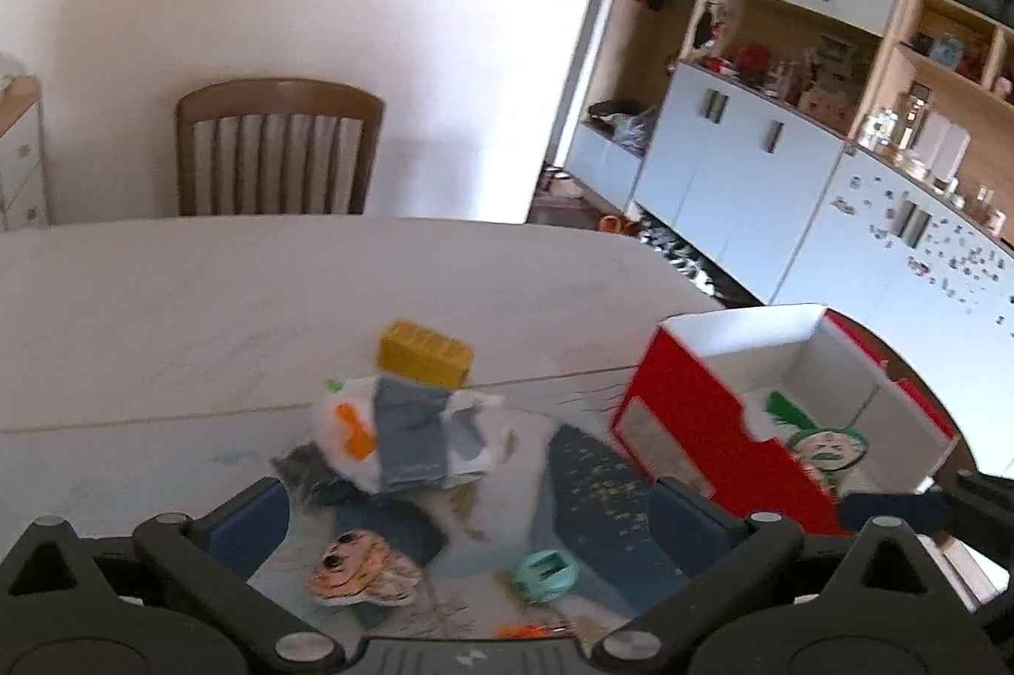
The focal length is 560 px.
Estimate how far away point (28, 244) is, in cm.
44.9
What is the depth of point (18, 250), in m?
0.437
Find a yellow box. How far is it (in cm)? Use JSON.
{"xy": [414, 352], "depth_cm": 42.2}
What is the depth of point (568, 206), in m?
2.998
